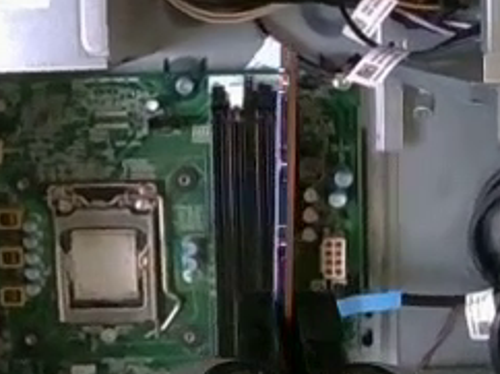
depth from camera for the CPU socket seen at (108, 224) 37.7cm.
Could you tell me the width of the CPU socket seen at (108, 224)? 5.0cm.
